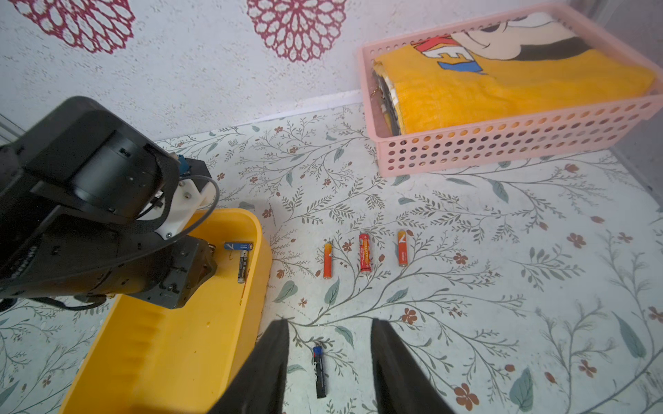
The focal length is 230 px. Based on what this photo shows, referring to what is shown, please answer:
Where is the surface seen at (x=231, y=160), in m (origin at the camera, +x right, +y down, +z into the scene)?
(-0.196, -0.080, 0.469)

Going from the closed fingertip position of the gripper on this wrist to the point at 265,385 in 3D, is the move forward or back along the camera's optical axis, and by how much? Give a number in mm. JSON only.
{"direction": "back", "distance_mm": 23}

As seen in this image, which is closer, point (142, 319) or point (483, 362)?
point (483, 362)

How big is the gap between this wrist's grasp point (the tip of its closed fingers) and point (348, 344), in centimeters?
19.0

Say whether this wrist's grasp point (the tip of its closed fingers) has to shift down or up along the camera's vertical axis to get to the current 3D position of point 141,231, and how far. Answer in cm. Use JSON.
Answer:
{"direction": "up", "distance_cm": 2.9}

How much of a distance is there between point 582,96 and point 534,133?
5.4 centimetres

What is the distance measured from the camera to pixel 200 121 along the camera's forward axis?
564mm

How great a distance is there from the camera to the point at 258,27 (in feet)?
1.380

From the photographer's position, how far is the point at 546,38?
35.2cm

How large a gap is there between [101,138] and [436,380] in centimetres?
33.1

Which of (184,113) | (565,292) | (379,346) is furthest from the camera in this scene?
(184,113)

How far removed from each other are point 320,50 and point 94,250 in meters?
0.449

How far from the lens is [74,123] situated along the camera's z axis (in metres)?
0.137

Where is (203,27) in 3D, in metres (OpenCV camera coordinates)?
(-0.226, -0.296, 0.418)

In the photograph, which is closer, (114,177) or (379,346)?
(379,346)

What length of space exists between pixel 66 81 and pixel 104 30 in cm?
16.6

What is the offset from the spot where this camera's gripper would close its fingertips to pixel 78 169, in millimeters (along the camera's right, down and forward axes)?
(-155, -70, 47)

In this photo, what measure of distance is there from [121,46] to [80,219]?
46.2cm

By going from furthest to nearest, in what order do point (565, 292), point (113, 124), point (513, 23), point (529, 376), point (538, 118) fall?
point (513, 23), point (538, 118), point (565, 292), point (529, 376), point (113, 124)

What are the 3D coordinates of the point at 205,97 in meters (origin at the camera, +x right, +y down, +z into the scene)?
(-0.276, -0.220, 0.518)

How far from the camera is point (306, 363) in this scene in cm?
25.5

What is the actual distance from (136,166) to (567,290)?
410 mm

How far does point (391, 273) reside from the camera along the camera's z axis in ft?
0.947

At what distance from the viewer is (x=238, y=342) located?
222mm

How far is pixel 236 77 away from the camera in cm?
48.8

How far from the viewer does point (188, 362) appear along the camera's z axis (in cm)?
27.9
